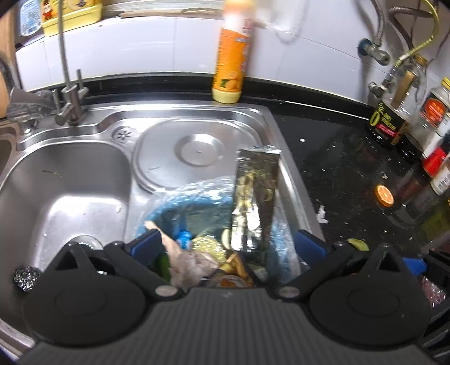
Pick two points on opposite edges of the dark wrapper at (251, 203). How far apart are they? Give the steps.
True size ≈ 4.7 cm
Edges: (232, 201), (273, 206)
Apparent size = √((273 − 232)² + (206 − 201)²) = 41 px
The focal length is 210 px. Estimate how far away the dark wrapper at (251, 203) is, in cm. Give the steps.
Depth = focal length × true size / apparent size = 210 × 4.7 / 41 = 24.1 cm
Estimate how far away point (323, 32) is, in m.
0.328
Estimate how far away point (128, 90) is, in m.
0.377
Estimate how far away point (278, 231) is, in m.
0.232
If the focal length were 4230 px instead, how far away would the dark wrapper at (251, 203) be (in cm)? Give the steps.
Depth = focal length × true size / apparent size = 4230 × 4.7 / 41 = 484.9 cm
